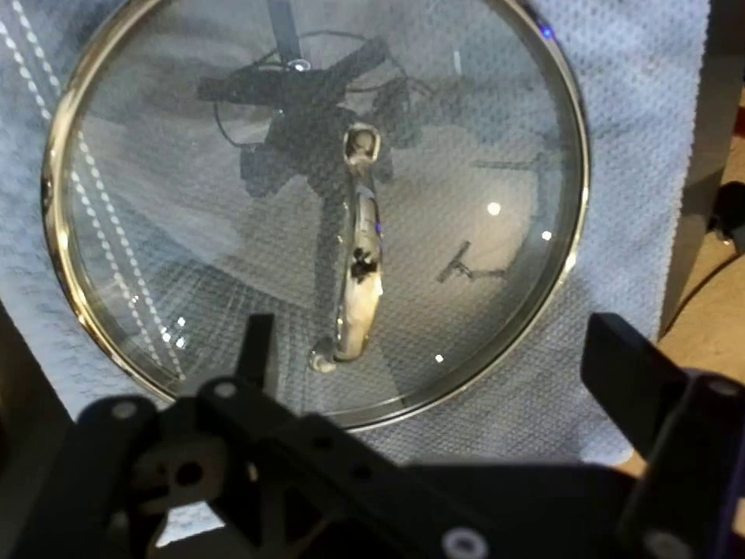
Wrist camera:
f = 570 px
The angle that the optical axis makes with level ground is 58°.
